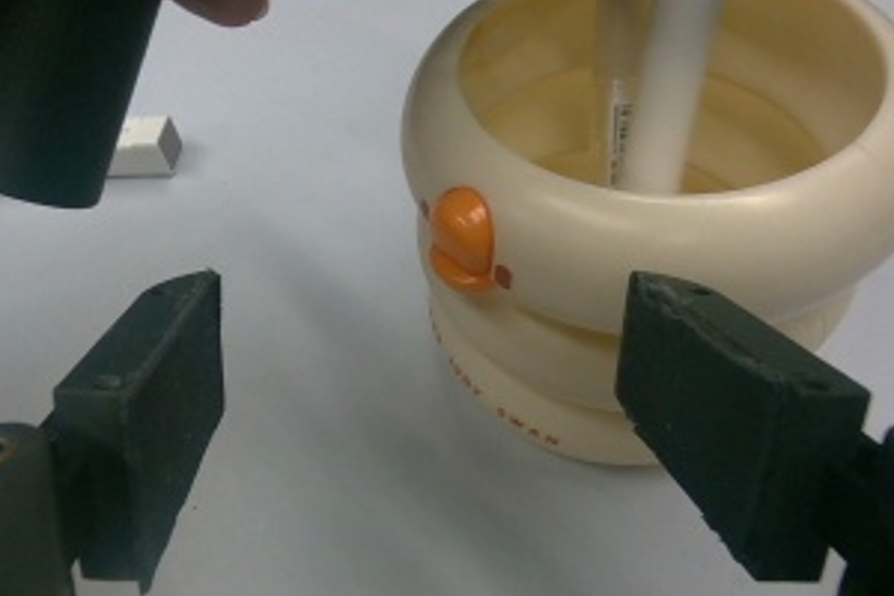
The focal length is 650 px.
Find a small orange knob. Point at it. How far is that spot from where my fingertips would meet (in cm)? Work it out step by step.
Where the fingertips would meet: at (413, 325), depth: about 11.2 cm
Small orange knob: at (463, 230), depth: about 12.0 cm
Forward = object depth - fingertip depth = 12.0 - 11.2 = 0.8 cm
Right of the fingertips: about 1.0 cm
Down from the fingertips: about -1.7 cm
Straight-line distance = sqrt(forward^2 + right^2 + down^2) = sqrt(0.8^2 + 1.0^2 + (-1.7)^2) = 2.1 cm
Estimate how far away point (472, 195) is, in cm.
12.0
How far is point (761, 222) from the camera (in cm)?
10.3
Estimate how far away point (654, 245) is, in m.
0.11
